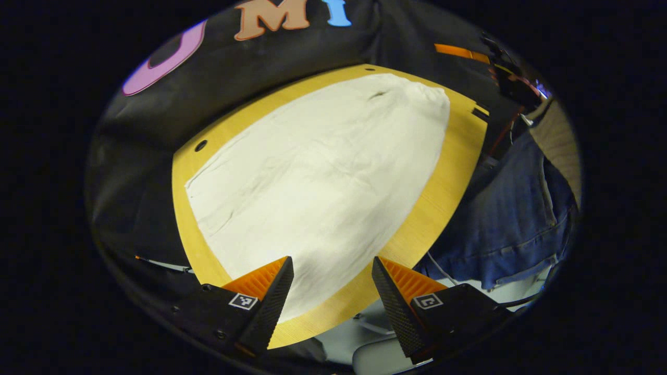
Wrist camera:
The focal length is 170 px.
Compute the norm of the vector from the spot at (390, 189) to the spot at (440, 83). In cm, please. roughly 87.6 centimeters
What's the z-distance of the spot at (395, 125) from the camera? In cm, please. roughly 29.6 centimeters
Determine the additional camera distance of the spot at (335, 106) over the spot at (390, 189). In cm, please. roughly 11.6 centimeters
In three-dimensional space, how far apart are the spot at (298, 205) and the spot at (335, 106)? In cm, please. roughly 27.5 centimeters
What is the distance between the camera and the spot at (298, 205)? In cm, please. roughly 21.8 centimeters
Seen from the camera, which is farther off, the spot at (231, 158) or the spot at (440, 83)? the spot at (440, 83)
